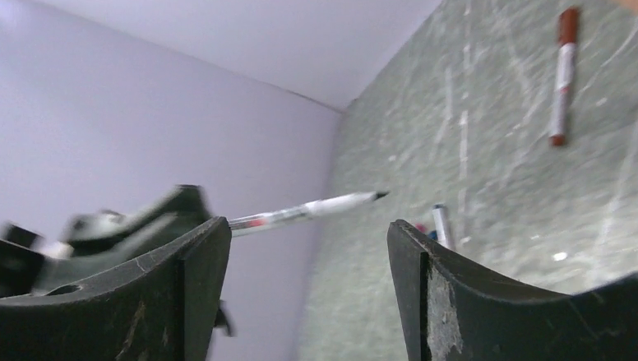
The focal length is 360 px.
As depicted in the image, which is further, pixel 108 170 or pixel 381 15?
pixel 108 170

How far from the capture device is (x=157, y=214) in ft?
0.654

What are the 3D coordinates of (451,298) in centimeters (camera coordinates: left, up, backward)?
(-2.8, -2.5, -7.4)

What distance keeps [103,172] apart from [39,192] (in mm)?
119

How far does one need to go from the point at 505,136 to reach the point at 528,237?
0.387ft

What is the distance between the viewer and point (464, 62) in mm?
502

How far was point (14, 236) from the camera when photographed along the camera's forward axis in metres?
0.243

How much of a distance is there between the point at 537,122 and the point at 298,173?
65.4cm

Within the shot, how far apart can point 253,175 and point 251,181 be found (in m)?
0.017

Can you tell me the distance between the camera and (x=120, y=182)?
2.562ft

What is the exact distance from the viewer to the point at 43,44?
815 millimetres

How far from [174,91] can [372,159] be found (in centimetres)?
53.0

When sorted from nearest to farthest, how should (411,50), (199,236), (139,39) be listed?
(199,236), (411,50), (139,39)

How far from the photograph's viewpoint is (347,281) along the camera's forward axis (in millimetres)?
641

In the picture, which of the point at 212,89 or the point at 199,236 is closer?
the point at 199,236

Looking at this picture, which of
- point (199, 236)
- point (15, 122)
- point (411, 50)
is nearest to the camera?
point (199, 236)

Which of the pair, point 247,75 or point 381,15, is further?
point 247,75

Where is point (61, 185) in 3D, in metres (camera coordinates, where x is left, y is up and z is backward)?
(0.536, -0.010, -0.740)

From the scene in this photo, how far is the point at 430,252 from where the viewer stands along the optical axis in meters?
0.101

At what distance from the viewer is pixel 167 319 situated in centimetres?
8.8

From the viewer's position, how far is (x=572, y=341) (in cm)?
4.2

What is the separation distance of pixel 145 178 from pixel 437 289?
832mm

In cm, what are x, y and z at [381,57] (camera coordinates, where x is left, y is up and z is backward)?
(-14.5, 28.4, -82.4)
